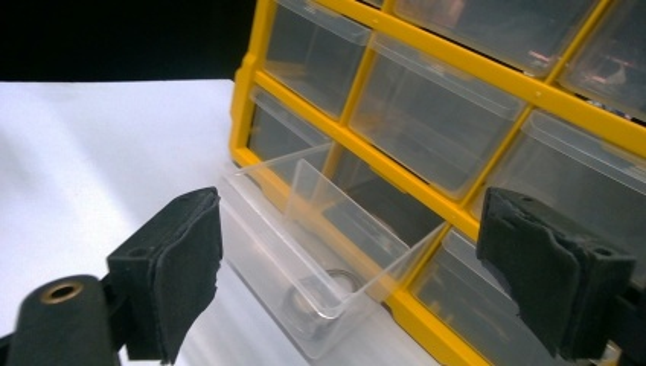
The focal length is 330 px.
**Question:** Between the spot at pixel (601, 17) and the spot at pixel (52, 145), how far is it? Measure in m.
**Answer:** That's roughly 0.457 meters.

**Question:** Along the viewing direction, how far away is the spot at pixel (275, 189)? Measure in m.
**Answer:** 0.270 meters.

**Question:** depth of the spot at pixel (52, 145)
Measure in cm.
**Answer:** The spot at pixel (52, 145) sits about 33.9 centimeters away.

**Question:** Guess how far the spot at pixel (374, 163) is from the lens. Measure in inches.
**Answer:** I'd estimate 10.8 inches.

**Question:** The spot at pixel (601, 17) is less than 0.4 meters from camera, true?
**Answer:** yep

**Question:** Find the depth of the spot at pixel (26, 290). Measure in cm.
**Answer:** Roughly 22.2 centimeters.

